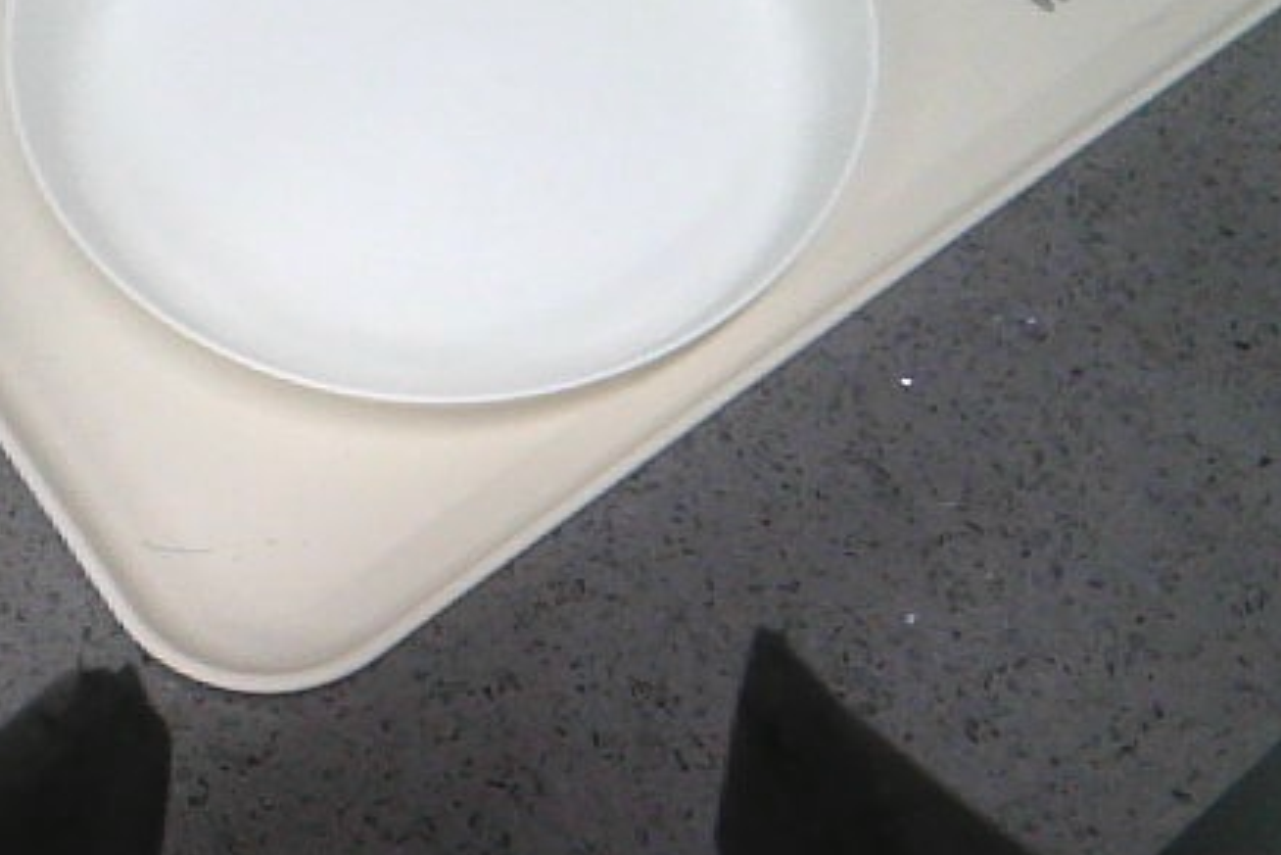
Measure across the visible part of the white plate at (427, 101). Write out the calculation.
Physical size ≈ 18.1 cm
Edge pixels: (13, 104), (871, 104)
Size in the image = 871 - 13 = 858 px
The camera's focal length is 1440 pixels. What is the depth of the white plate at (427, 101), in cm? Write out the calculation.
Distance from the camera = focal length × physical size / size in the image = 1440 × 18.1 / 858 = 30.4 cm
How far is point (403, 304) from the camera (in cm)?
30.1
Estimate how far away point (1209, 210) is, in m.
0.313
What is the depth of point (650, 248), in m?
0.306
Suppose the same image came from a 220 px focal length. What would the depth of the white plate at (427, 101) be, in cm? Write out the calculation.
Distance from the camera = focal length × physical size / size in the image = 220 × 18.1 / 858 = 4.6 cm
